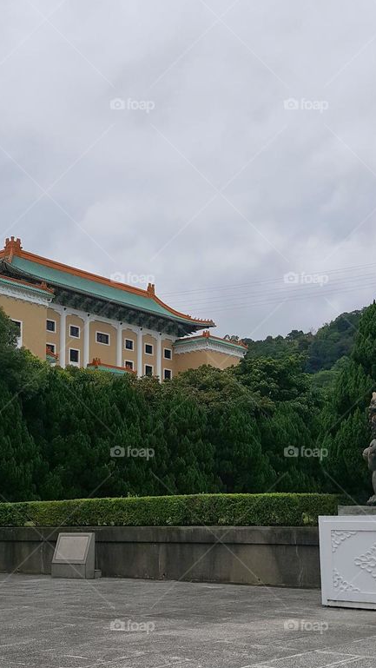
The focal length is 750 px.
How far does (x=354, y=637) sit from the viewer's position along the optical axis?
6.53m

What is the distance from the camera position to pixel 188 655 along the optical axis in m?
5.58

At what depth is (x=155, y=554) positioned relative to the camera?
1339 centimetres

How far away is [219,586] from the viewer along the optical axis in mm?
11810

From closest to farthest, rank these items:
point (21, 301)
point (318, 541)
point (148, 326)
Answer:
point (318, 541) < point (21, 301) < point (148, 326)

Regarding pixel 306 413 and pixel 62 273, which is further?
pixel 62 273

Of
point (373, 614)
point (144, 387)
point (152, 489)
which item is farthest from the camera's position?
point (144, 387)

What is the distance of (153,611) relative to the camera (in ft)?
28.0

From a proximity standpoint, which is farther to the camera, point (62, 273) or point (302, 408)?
point (62, 273)

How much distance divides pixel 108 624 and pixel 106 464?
1829cm

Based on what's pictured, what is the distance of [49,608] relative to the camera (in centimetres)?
891

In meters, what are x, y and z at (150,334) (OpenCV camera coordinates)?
(-3.07, 0.05, 62.11)

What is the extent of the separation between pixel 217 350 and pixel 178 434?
113ft

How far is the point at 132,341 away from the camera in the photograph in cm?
6035

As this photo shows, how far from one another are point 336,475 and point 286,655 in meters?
8.54

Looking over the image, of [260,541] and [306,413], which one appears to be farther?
[306,413]

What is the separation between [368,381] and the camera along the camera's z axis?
14552mm

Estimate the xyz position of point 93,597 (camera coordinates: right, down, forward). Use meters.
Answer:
(-1.32, 3.67, 10.22)

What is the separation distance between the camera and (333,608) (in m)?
8.83

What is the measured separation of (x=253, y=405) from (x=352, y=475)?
2380 cm

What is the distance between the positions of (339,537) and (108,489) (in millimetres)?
16958

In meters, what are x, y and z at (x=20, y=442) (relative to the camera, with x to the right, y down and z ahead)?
(-5.34, 3.47, 23.78)

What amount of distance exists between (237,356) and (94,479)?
41.0m
